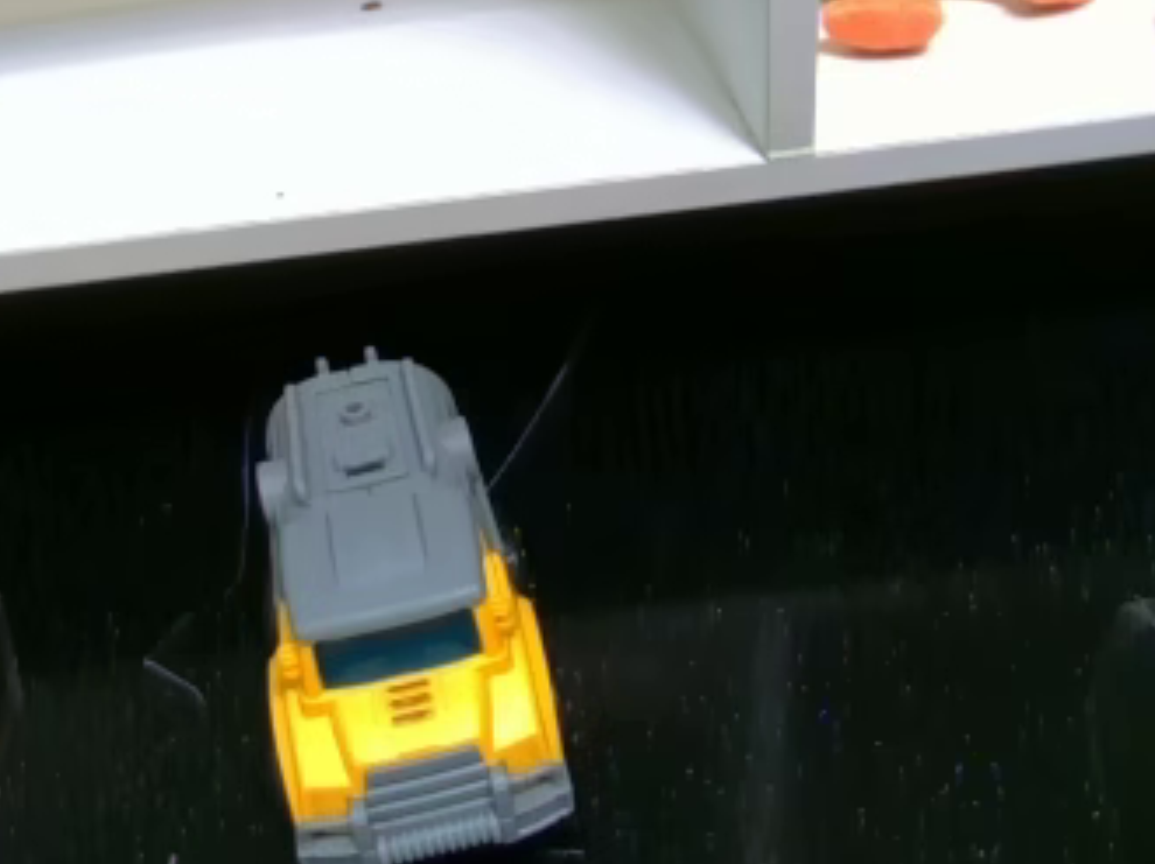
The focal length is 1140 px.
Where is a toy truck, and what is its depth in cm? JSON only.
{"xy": [411, 690], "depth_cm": 22.4}
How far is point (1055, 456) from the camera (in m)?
0.327
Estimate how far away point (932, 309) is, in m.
0.393
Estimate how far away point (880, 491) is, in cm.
32.4
